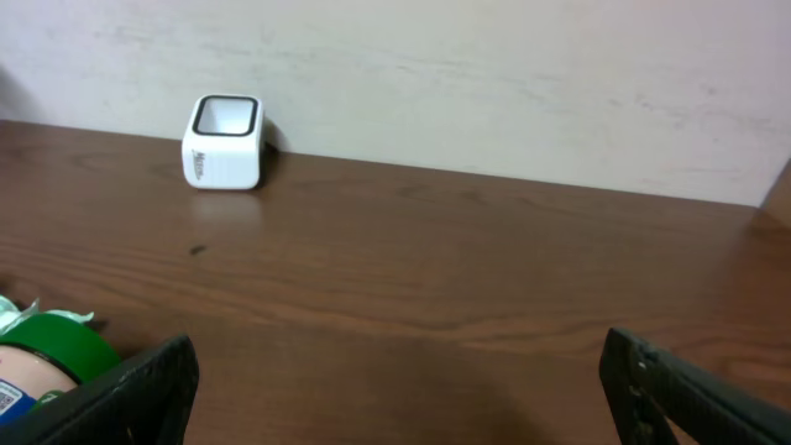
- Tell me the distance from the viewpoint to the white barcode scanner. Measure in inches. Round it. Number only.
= 18
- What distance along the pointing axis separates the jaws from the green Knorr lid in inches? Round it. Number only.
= 4
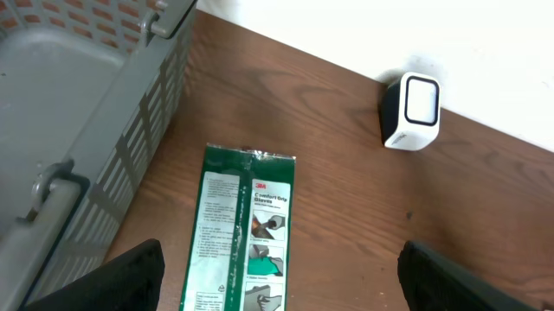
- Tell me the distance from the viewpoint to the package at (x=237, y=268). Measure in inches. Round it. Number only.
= 15
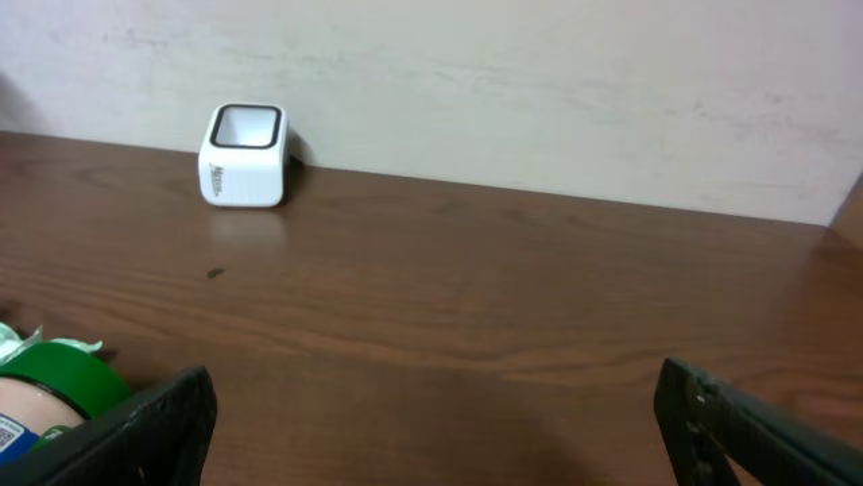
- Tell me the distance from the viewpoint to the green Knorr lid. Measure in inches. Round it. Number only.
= 8
